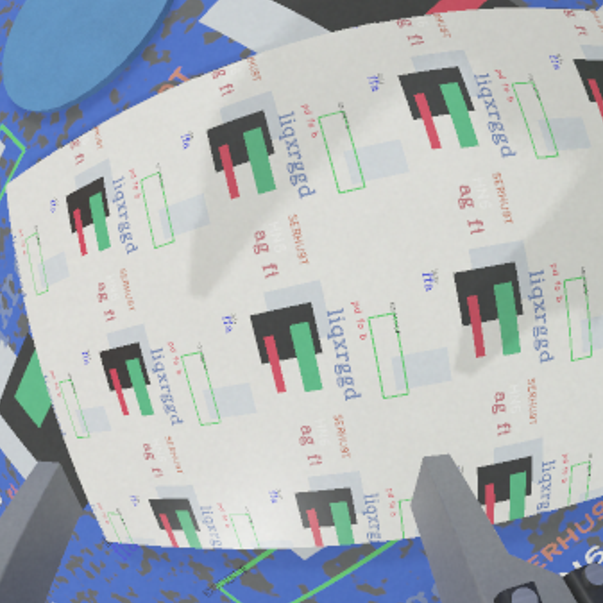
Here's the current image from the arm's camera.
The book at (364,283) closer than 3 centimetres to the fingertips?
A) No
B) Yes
A) No
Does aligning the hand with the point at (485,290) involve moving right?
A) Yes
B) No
A) Yes
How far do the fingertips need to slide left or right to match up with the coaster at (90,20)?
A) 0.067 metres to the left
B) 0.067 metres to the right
A) 0.067 metres to the left
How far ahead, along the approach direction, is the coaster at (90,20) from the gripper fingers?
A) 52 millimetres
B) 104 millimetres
B) 104 millimetres
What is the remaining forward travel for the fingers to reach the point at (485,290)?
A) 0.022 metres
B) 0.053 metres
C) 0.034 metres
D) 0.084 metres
C) 0.034 metres
